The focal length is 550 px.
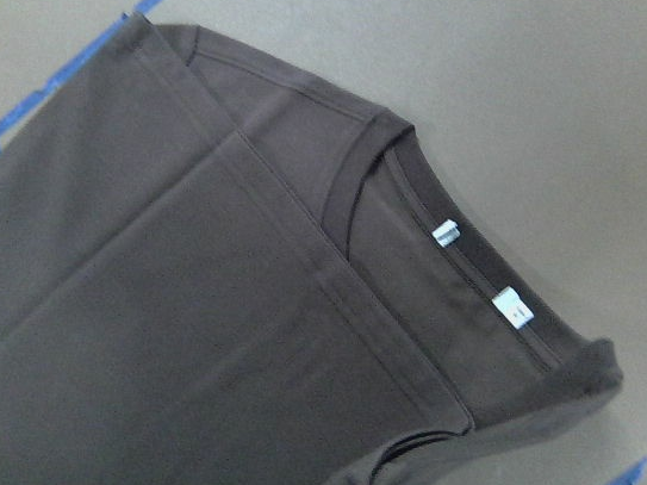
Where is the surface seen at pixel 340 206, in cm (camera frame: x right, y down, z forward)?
(1.0, -2.1, 32.9)

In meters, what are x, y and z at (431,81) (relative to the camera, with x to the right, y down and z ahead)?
(0.065, -0.096, 0.329)

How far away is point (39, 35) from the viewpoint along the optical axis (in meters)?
0.378

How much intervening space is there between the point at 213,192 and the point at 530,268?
19.2 cm

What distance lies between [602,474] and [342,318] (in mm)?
157

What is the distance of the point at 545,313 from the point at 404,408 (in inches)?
3.65

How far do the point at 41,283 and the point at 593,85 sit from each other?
357 mm

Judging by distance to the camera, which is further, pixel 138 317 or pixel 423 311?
pixel 138 317

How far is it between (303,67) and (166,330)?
183 millimetres

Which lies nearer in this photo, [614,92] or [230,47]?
[614,92]

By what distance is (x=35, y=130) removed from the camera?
367 millimetres

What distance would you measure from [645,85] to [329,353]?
233 mm

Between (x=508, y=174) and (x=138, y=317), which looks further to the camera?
(x=138, y=317)

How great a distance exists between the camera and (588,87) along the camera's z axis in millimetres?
313

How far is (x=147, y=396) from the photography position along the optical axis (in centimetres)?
33.3

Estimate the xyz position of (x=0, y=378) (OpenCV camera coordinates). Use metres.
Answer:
(-0.205, 0.086, 0.348)

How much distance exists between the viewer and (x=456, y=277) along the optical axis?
12.34 inches

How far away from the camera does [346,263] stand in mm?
324

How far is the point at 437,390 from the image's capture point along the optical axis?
308 mm

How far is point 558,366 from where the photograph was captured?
299 mm

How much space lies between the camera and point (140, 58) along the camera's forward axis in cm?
36.1
